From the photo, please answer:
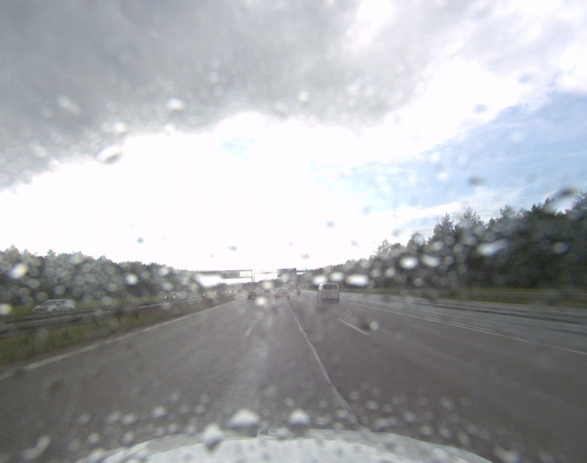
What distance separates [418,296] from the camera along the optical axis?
4740 cm

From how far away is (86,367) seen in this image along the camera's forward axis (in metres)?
7.09

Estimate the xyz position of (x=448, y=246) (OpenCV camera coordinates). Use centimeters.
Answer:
(2426, 269, 6234)

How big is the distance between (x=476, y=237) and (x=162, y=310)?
4510 centimetres

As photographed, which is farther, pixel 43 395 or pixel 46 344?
pixel 46 344

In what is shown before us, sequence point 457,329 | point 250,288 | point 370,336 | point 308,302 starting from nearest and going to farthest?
point 370,336 → point 457,329 → point 308,302 → point 250,288

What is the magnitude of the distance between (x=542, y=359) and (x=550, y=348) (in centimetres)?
153

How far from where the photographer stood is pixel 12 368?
7182mm

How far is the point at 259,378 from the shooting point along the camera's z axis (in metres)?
6.08

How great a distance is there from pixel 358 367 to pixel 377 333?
17.6 ft

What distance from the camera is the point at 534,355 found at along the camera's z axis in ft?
26.4

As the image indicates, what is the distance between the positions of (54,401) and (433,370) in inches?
239

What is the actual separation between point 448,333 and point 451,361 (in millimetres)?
4823

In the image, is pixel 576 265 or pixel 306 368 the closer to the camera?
pixel 306 368

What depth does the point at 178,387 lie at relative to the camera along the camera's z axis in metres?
5.65

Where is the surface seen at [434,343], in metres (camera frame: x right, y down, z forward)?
(3.57, 2.86, 9.72)

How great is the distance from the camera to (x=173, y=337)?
473 inches

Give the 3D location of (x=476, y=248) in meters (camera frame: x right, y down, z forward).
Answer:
(24.44, 2.62, 53.18)

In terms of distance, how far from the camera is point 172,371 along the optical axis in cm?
668

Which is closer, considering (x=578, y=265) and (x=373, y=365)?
(x=373, y=365)

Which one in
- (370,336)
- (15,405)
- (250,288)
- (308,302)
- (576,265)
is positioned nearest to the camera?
(15,405)

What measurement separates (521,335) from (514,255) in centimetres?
3850

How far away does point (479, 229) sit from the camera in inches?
2093
